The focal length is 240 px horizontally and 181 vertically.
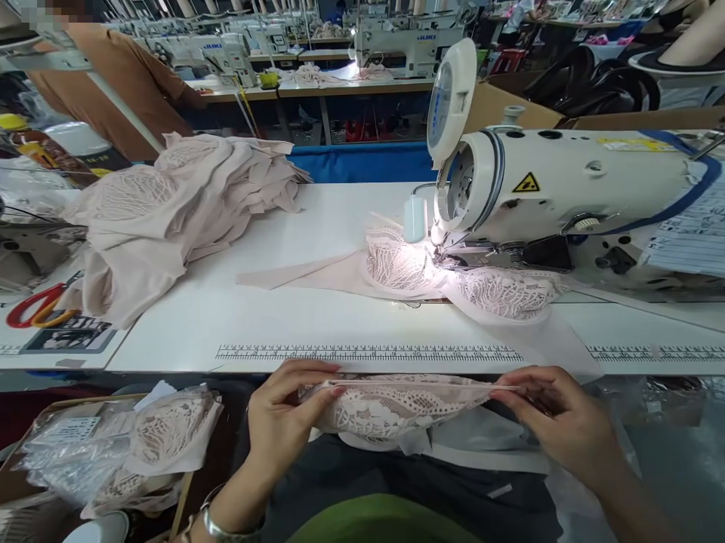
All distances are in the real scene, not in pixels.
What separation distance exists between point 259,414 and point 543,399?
28.5 cm

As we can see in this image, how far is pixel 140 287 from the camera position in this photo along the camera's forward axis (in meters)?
0.359

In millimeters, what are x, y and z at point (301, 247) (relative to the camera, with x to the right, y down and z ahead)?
(-111, -58, 427)

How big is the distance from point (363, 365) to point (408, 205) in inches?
10.61

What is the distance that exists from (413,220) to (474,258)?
194 millimetres

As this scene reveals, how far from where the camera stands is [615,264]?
1.150 ft

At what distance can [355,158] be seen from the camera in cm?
75.8

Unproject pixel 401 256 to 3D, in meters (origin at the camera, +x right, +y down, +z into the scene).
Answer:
(0.062, -0.033, 0.381)

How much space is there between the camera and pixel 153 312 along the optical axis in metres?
0.353

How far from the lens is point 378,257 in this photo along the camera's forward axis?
0.400m

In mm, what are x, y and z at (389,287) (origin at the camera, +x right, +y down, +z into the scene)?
(42, 32, 370)

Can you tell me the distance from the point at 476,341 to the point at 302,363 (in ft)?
0.747

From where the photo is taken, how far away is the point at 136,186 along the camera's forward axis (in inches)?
12.39

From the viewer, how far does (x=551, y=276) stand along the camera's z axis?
36.0 centimetres

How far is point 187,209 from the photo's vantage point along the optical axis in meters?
0.339

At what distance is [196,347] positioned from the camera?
31.4cm

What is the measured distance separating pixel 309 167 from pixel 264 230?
0.456m

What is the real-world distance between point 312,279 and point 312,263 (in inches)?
1.56
